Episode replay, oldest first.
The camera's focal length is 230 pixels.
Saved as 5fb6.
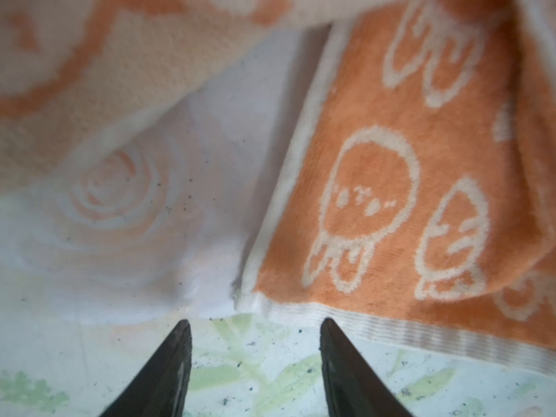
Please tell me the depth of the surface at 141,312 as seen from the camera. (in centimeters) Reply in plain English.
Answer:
The surface at 141,312 sits about 10.1 centimeters away.
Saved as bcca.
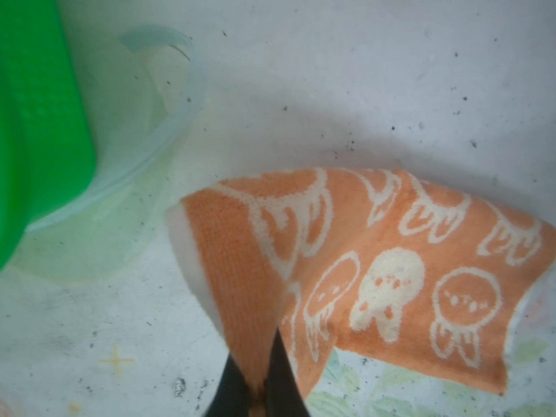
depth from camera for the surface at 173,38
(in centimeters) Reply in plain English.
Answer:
It's roughly 16.1 centimeters from the lens.
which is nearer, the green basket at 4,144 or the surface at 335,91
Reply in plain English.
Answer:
The closer one is the green basket at 4,144.
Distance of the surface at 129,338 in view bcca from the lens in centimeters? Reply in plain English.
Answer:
19.6 centimeters from the camera.
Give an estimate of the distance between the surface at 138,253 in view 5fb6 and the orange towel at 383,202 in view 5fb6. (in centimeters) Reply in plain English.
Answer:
My estimate is 10.1 centimeters.
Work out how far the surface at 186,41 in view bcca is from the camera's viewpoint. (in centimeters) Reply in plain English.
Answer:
Its depth is about 16.2 centimeters.
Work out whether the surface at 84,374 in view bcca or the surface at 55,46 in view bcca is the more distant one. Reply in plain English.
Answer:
Looks like the surface at 84,374 in view bcca.
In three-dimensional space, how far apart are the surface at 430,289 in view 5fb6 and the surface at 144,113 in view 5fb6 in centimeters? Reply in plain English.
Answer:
Straight line: 14.7 centimeters.
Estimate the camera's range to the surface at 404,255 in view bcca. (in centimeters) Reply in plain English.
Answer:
Close to 16.7 centimeters.
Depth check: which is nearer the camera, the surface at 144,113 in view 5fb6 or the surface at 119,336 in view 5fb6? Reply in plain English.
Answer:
Should be the surface at 144,113 in view 5fb6.
